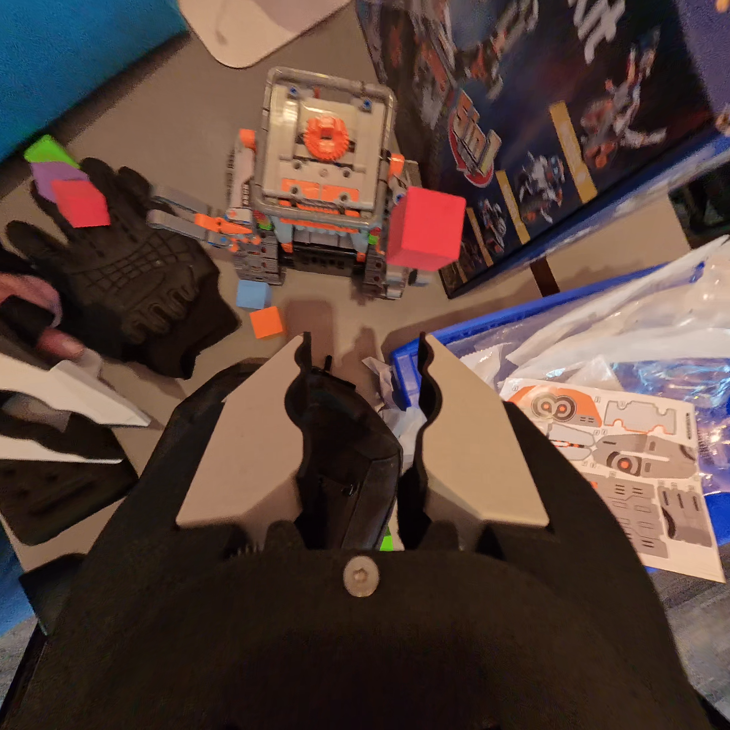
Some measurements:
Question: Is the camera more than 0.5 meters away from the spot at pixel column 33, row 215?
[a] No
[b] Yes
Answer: a

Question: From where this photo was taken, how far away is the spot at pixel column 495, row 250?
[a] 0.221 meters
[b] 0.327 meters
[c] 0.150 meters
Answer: a

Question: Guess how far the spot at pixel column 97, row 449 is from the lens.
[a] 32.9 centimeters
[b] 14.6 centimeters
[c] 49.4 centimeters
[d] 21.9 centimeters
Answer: d

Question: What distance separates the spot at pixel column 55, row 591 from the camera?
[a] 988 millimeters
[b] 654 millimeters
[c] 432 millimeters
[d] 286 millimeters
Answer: d

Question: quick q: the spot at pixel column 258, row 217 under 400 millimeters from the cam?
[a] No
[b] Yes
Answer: b

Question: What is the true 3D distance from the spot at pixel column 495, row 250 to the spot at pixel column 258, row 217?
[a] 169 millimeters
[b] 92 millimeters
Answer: a

